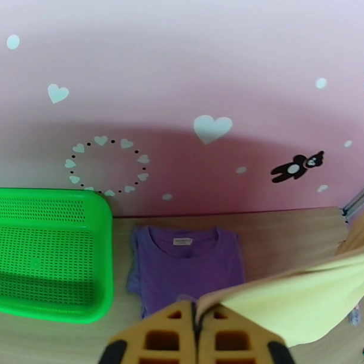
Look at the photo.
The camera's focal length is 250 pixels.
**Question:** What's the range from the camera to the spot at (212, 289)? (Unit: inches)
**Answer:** About 19.2 inches

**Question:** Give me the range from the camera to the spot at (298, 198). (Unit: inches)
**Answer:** About 26.3 inches

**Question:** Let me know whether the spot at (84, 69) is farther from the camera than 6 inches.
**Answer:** Yes

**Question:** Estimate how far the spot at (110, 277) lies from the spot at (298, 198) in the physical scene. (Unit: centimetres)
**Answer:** About 54.4 centimetres

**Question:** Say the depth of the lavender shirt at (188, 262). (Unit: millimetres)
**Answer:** About 524 millimetres

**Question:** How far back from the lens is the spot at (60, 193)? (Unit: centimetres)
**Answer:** About 47.9 centimetres

